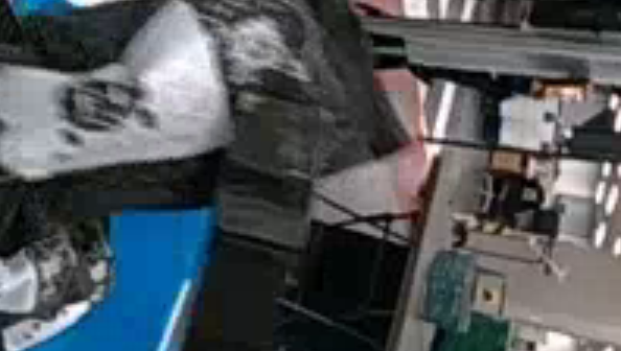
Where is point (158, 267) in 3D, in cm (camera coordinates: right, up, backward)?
(-13.4, -8.1, -59.4)

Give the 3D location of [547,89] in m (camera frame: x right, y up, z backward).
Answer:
(0.614, 0.231, -1.841)

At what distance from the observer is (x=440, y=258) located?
2.596m

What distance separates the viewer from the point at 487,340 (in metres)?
3.133

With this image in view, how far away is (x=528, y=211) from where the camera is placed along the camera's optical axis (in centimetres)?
870.5

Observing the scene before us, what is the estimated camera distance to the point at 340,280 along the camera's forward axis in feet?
9.252

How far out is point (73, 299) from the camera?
0.477 metres

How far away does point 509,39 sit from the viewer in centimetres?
182.4

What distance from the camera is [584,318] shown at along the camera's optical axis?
251.13 inches

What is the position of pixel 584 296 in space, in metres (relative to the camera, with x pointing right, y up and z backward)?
(2.431, -1.065, -6.502)

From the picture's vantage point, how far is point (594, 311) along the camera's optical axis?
20.984 feet

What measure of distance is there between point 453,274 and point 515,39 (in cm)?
102.6

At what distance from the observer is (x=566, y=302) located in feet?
21.395
